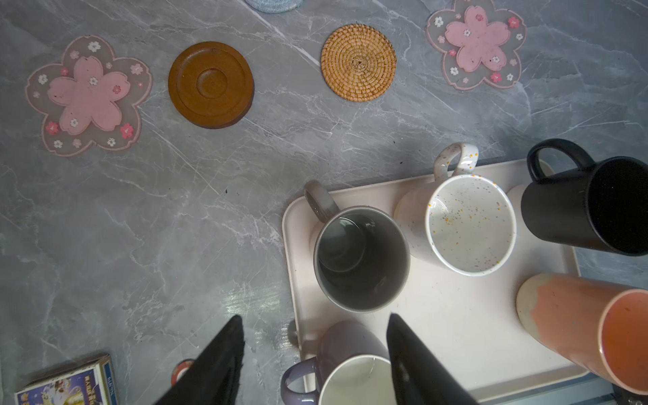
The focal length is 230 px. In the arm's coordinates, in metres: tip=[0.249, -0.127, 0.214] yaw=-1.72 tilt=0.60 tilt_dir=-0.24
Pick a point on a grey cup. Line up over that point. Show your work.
Grey cup: pixel (361, 257)
Spot straight below the gripper: (304, 262)
Gap right in the picture ≈ 0.073 m
Gap up in the picture ≈ 0.006 m
Picture right, in the arm's axes = (cos(yaw), sin(yaw)) = (cos(-1.72), sin(-1.72)) = (-0.149, -0.989)
Picture up, in the arm's axes = (-sin(yaw), cos(yaw)) = (0.989, -0.149)
Move = gap right × picture right + gap up × picture up = 0.073 × (-0.149, -0.989) + 0.006 × (0.989, -0.149) = (-0.005, -0.073) m
Target = tip + move = (0.249, -0.127) + (-0.005, -0.073) = (0.244, -0.200) m
Length of the move = √((-0.005)² + (-0.073)²) = 0.073 m
Lined up before the move (within 0.02 m)? 0.073 ≥ 0.02, so no
